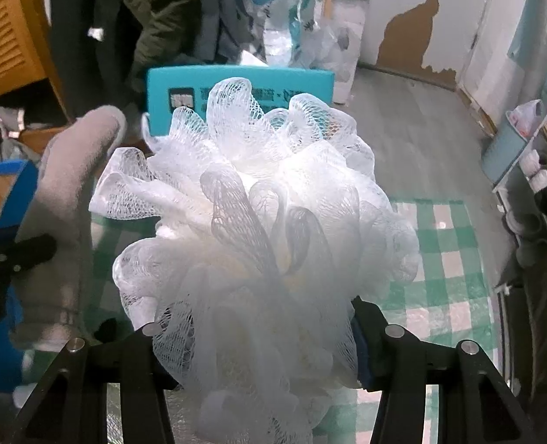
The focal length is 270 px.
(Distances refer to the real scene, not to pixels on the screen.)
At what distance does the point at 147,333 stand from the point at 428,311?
30.5cm

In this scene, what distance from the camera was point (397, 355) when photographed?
6.6cm

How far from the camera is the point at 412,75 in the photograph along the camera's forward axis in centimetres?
128.2

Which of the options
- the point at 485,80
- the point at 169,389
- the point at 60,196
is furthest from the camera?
the point at 485,80

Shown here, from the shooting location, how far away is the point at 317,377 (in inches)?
3.29

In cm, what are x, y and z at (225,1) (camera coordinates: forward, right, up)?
(32.1, -7.7, 35.5)

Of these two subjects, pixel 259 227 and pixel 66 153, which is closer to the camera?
pixel 259 227

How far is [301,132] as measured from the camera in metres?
0.12

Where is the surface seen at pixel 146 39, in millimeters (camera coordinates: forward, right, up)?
(354, -224, 318)

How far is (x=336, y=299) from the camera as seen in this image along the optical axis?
0.296 feet

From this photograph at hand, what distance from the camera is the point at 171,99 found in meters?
0.43

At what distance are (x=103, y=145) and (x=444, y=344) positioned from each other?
391mm

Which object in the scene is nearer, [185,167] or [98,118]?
[185,167]

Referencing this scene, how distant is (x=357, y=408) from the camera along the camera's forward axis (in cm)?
22.2

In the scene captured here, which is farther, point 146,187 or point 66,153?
point 66,153

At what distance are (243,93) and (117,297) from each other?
0.903ft

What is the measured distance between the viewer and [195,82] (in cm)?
41.3

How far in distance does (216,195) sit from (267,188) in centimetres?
1.9

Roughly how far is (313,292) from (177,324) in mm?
49

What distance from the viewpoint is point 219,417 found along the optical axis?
6.8cm

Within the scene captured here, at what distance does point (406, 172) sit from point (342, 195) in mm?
917

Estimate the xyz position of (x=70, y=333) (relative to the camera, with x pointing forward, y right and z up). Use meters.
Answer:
(0.135, -0.139, -0.079)

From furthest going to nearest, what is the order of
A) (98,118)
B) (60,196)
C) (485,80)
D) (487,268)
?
(485,80) → (487,268) → (98,118) → (60,196)
